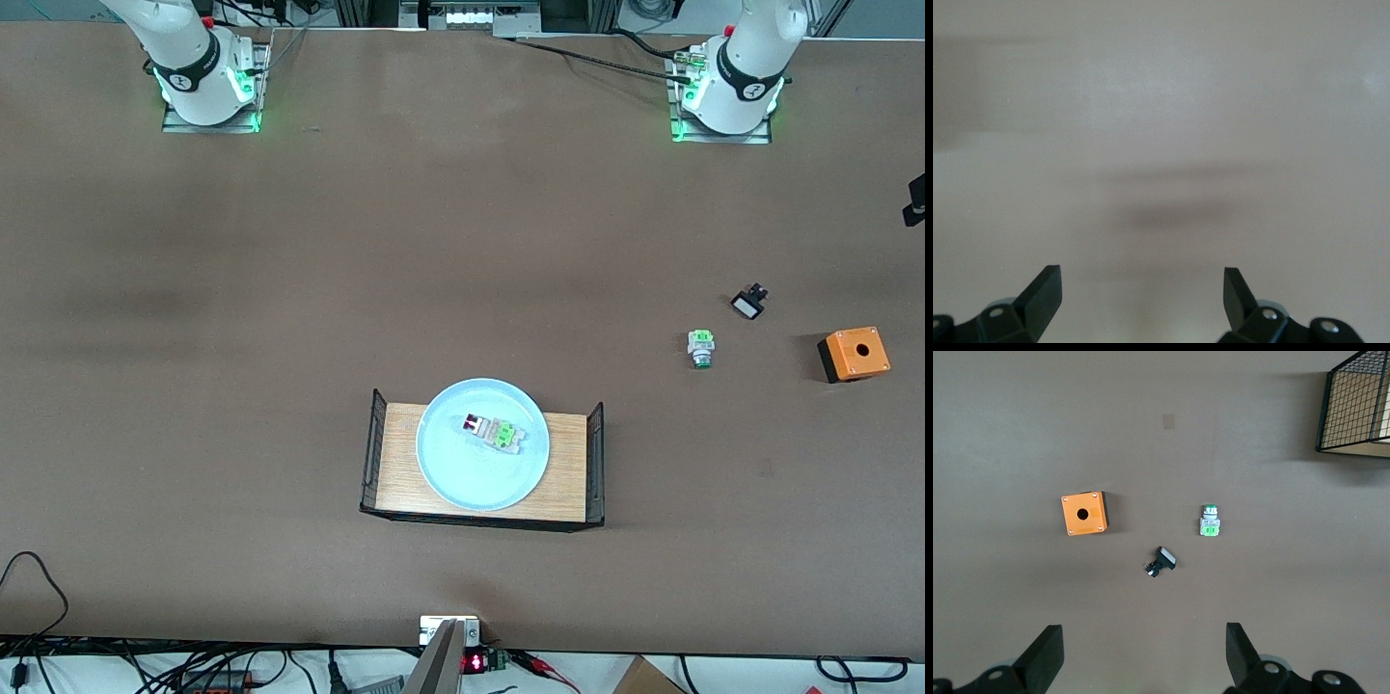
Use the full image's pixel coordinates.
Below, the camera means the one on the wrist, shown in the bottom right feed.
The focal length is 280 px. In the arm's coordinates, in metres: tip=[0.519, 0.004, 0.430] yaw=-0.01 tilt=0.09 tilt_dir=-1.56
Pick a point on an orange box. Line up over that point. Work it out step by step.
Orange box: at (1084, 512)
Where the gripper would land: (1158, 517)
Gap right in the picture ≈ -0.141 m
Gap up in the picture ≈ 0.023 m
Picture right, in the arm's axes = (cos(yaw), sin(yaw)) = (cos(-0.01), sin(-0.01)) = (1.000, -0.010)
Picture up, in the arm's axes = (-sin(yaw), cos(yaw)) = (0.010, 1.000)
Move = gap right × picture right + gap up × picture up = -0.141 × (1.000, -0.010) + 0.023 × (0.010, 1.000) = (-0.141, 0.024) m
Goal = tip + move = (0.519, 0.004) + (-0.141, 0.024) = (0.378, 0.028) m
Length of the move = √((-0.141)² + 0.024²) = 0.143 m
Lined up to begin with (within 0.02 m)? 0.143 ≥ 0.02, so no
